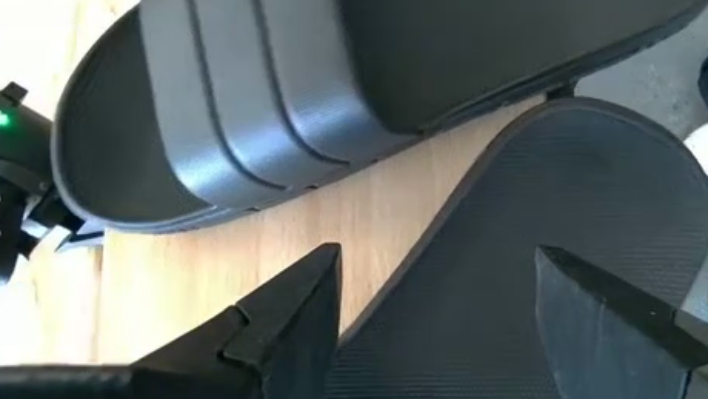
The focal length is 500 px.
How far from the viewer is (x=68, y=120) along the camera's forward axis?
0.223 metres

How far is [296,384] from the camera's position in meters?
0.074

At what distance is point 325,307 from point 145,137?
6.34 inches

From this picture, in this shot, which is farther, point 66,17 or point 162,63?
point 66,17

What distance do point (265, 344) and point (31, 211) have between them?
0.303m

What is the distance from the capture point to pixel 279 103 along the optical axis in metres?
0.151

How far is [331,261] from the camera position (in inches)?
3.75

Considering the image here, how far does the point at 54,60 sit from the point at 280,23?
0.372m

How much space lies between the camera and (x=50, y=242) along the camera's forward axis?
1.098ft

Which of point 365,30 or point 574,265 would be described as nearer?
point 574,265

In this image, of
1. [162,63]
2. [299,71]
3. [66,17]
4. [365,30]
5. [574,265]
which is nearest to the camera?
[574,265]

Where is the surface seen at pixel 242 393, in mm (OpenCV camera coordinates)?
(-12, 21, 55)

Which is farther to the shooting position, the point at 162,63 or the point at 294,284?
the point at 162,63

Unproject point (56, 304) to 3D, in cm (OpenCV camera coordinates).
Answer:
(-22.8, 8.0, 40.8)

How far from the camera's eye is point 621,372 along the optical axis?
7.0cm

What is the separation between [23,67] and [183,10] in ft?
1.169

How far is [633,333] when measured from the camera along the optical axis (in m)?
0.067

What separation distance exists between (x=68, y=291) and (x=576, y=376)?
0.415 metres

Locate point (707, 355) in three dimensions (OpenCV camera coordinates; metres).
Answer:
(0.044, 0.019, 0.058)

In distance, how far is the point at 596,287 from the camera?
0.263 feet

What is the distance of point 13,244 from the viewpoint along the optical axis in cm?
29.1

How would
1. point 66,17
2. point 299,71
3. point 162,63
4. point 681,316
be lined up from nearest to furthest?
point 681,316
point 299,71
point 162,63
point 66,17
